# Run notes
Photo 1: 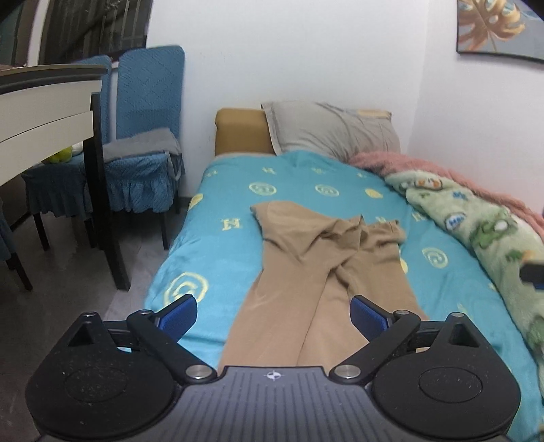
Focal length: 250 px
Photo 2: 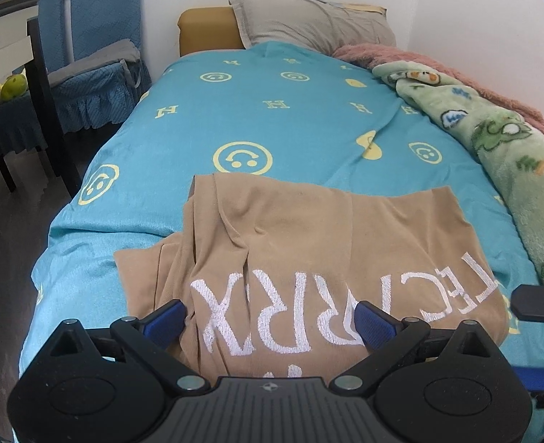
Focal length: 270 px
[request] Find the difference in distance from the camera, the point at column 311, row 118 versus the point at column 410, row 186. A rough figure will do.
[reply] 10cm
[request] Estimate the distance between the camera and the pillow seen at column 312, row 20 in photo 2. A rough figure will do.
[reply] 81cm
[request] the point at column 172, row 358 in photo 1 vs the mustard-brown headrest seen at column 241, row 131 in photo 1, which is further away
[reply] The mustard-brown headrest seen at column 241, row 131 in photo 1
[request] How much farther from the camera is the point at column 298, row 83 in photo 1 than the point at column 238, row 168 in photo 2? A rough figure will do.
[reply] 77cm
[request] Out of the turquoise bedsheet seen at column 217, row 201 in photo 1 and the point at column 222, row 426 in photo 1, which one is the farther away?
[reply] The turquoise bedsheet seen at column 217, row 201 in photo 1
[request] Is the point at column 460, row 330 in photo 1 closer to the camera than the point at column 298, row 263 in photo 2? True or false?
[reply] True
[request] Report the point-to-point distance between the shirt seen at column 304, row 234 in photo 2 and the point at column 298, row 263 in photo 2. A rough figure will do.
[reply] 3cm
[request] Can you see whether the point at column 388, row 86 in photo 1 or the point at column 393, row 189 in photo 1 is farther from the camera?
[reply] The point at column 388, row 86 in photo 1
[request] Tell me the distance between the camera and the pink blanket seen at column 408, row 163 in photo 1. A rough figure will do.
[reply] 86cm
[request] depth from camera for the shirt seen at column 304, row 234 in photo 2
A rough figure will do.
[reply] 18cm
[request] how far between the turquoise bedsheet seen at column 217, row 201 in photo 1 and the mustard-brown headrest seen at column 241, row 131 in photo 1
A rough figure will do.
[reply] 58cm
